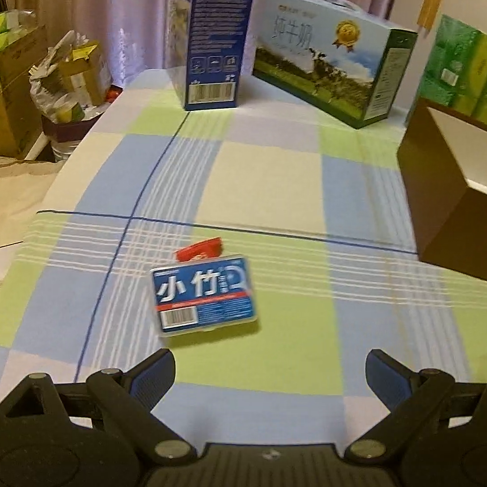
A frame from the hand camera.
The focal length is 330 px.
Q: Relative to the blue-green milk carton box @ (x=342, y=58), is steering to the left a move away from or toward it?
A: Away from.
Q: If the blue-green milk carton box @ (x=342, y=58) were pushed directly away from the centre of the photo, which way would it move in the image, left or right?
A: Right.
